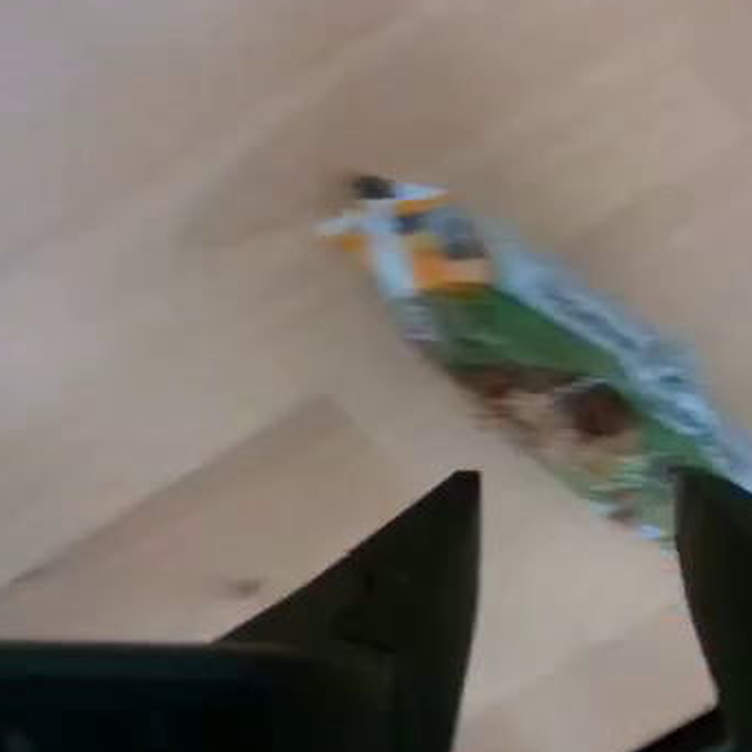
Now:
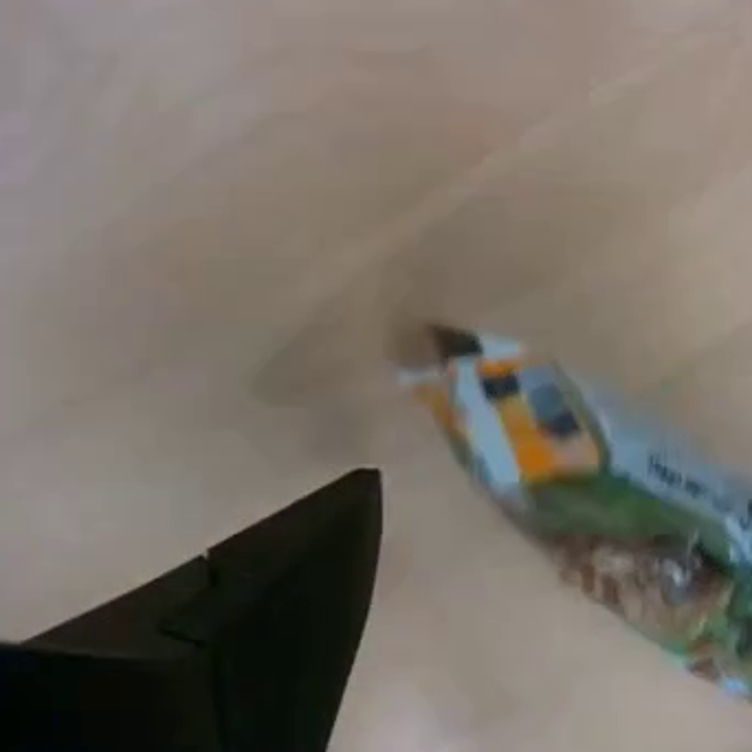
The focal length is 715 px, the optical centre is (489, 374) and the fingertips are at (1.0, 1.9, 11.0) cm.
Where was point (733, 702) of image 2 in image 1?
[649, 546]
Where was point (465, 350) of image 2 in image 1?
[382, 202]
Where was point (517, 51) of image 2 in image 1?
out of view
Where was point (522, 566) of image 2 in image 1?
[442, 405]
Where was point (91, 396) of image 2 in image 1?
[29, 245]
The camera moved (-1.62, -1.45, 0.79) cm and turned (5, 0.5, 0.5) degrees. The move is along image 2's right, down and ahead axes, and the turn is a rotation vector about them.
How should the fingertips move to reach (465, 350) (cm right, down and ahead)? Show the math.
In image 1: (382, 202)
Lens distortion: small
Without the rotation = (382, 202) rotated by (-5, -0.5, -0.5) degrees = (376, 268)
Parallax in x = 376 − 465 = -89 px
Pixels from centre = 376 − 489 = -113 px
Depth = (focal length × move right − pixels from centre × move ahead) ÷ parallax = (715 × (-1.62) − (-113) × 0.79) ÷ (-89) = (-1158.3 − (-89.27)) ÷ (-89) = -1069.03 ÷ (-89) = 12.0 cm
Right of the camera = (x − centre x) × depth ÷ focal length = (465 − 489) × 12.0 ÷ 715 = -0.4 cm
Down from the camera = (y − centre y) × depth ÷ focal length = (350 − 374) × 12.0 ÷ 715 = -0.4 cm
From the fingertips = (right, down, depth) − fingertips = (-0.4, -0.4, 12.0) − (1.0, 1.9, 11.0) = (-1.4, -2.3, 1.0) cm
Between the fingers? no
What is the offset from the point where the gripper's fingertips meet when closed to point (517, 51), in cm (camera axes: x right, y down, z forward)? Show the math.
In image 1: out of view, so can't triangulate
Estimated depth ≈ 10.5 cm
Right of the camera = (x − centre x) × depth ÷ focal length = (517 − 489) × 10.5 ÷ 715 = 0.4 cm
Down from the camera = (y − centre y) × depth ÷ focal length = (51 − 374) × 10.5 ÷ 715 = -4.7 cm
From the fingertips = (right, down, depth) − fingertips = (0.4, -4.7, 10.5) − (1.0, 1.9, 11.0) = (-0.6, -6.6, -0.5) cm
Between the fingers? no
